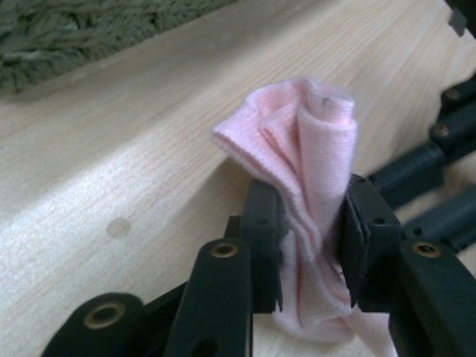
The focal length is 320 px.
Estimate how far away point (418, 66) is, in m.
0.246
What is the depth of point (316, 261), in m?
0.091
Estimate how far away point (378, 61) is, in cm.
21.4
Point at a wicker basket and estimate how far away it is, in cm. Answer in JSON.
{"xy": [30, 39], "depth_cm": 8.2}
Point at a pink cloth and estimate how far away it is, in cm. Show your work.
Location: (289, 134)
Endpoints: (278, 83), (319, 339)
Size in pixels = sqrt((319 - 278)^2 + (339 - 83)^2) = 259 px
Real size ≈ 7.6 cm
Depth = focal length * real size / size in pixels = 320 * 7.6 / 259 = 9.4 cm
